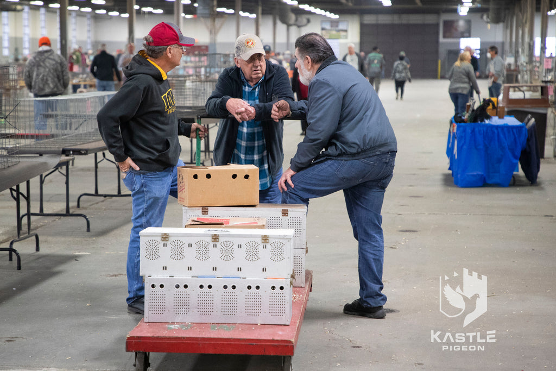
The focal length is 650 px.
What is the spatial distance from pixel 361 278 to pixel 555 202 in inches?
175

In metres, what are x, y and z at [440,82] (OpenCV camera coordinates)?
(9.48, -6.00, 38.12)

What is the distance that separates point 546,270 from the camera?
16.2 ft

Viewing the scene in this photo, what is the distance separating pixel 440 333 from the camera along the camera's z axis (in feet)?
12.2

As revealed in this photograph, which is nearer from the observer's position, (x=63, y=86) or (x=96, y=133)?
(x=96, y=133)

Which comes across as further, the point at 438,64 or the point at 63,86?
the point at 438,64

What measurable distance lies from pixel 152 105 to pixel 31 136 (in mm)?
3116

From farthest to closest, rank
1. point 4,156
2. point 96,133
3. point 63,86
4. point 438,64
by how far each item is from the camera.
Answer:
point 438,64
point 63,86
point 96,133
point 4,156

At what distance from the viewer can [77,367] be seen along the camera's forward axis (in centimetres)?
329

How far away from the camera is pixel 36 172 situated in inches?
192

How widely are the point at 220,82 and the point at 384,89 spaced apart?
1069 inches

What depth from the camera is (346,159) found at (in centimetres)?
358

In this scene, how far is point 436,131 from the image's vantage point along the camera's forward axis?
1474cm

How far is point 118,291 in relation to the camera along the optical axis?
450cm

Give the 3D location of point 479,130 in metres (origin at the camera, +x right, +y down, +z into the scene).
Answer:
(2.55, -0.70, 8.23)

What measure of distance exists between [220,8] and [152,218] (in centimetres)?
3182

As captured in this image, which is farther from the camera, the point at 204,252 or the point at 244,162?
the point at 244,162

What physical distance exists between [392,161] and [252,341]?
4.57 feet

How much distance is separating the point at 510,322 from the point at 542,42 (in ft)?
57.9

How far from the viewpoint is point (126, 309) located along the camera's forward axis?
4160 millimetres

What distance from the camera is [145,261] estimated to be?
3.02m

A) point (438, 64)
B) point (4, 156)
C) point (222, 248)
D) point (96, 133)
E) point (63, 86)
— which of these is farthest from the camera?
point (438, 64)

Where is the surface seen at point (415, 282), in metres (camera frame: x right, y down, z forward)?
(0.98, 0.69, 4.68)
